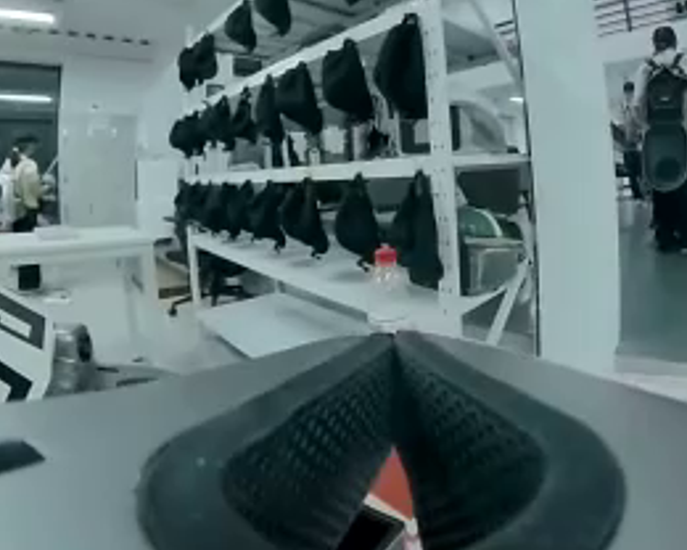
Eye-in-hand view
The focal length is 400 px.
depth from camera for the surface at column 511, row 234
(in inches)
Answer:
47.8in
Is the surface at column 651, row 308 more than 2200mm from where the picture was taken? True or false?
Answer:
False
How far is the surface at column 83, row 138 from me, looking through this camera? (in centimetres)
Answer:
422.9cm
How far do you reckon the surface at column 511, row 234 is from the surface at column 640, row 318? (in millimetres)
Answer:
939mm
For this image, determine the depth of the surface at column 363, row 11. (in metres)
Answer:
1.709m
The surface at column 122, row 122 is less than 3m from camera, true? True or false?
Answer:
False
